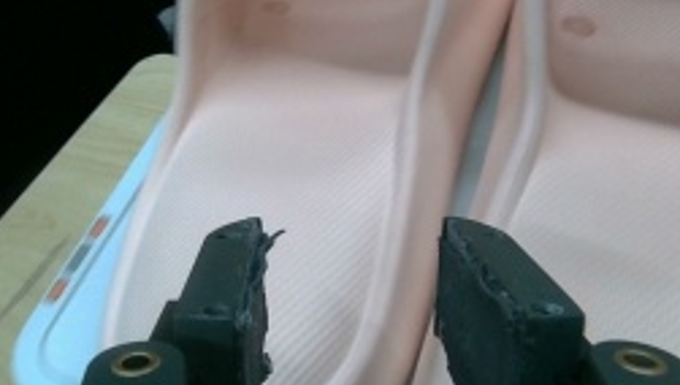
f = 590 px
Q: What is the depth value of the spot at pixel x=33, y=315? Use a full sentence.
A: The depth of the spot at pixel x=33, y=315 is 40.0 centimetres.
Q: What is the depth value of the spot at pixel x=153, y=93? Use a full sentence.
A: The depth of the spot at pixel x=153, y=93 is 52.5 centimetres.
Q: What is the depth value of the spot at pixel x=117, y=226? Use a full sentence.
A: The depth of the spot at pixel x=117, y=226 is 43.7 centimetres.
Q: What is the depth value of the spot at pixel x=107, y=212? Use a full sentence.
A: The depth of the spot at pixel x=107, y=212 is 44.7 centimetres.
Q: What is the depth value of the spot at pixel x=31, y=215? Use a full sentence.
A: The depth of the spot at pixel x=31, y=215 is 46.4 centimetres.
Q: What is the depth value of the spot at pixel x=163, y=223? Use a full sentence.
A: The depth of the spot at pixel x=163, y=223 is 20.7 centimetres.
